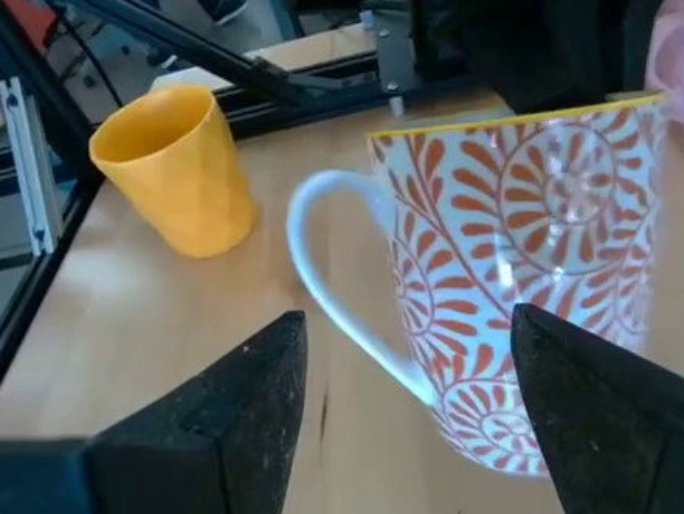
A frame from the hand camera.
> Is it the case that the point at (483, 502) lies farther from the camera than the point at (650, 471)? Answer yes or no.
Yes
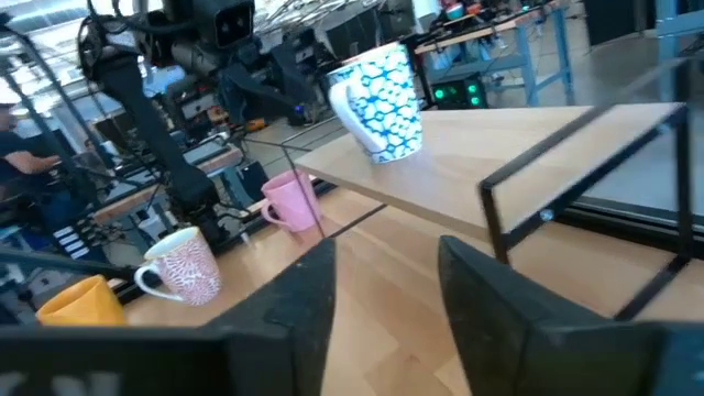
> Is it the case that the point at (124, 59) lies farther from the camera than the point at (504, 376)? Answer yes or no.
Yes
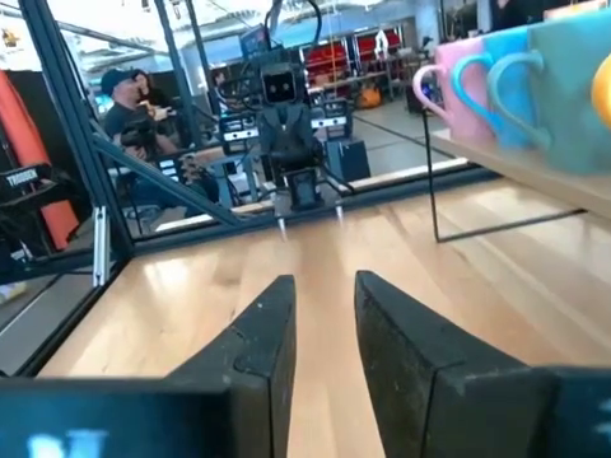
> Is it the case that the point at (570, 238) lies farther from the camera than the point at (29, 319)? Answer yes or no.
No
